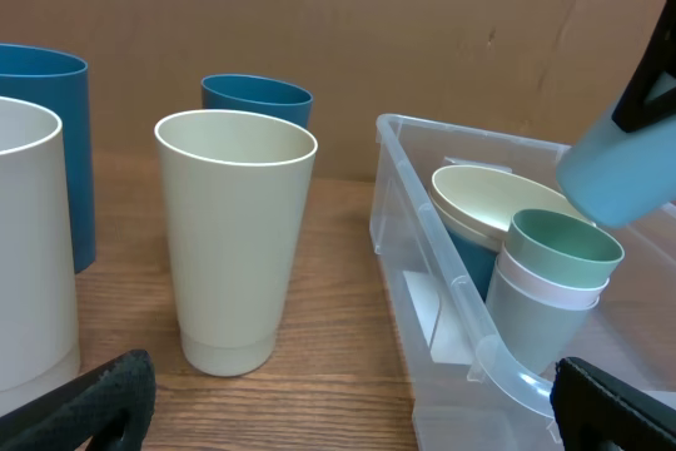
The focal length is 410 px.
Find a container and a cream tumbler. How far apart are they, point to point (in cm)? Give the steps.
Container: at (665, 333), depth ~ 36.4 cm
Cream tumbler: at (220, 214), depth ~ 21.0 cm
Difference in the image plane ~ 36.4 cm
Depth difference = 36.4 - 21.0 = 15.4 cm
Straight-line distance = sqrt(difference in the image plane**2 + depth difference**2) = sqrt(36.4**2 + 15.4**2) = 39.5 cm
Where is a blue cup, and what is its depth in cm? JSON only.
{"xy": [43, 83], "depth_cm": 26.0}
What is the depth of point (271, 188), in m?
0.210
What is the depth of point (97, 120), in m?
0.538
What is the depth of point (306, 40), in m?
0.518
